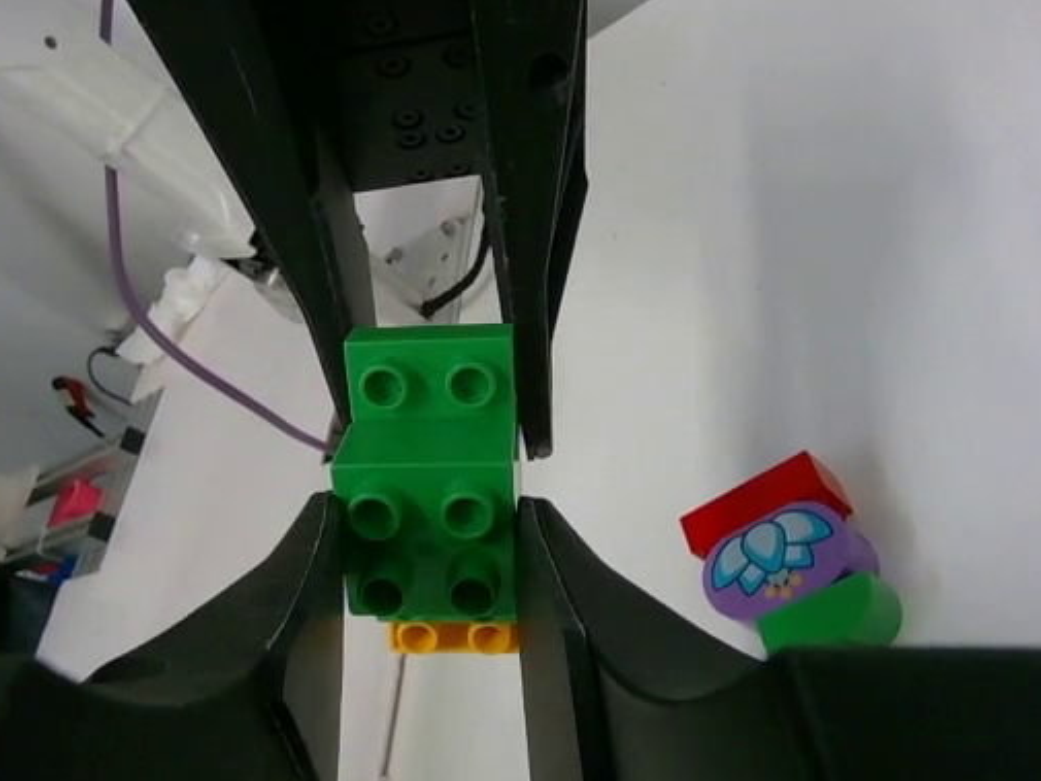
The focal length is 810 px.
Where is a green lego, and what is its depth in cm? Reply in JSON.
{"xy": [858, 610], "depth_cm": 29.4}
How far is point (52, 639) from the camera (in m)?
0.89
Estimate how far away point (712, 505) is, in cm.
35.7
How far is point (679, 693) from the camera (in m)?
0.06
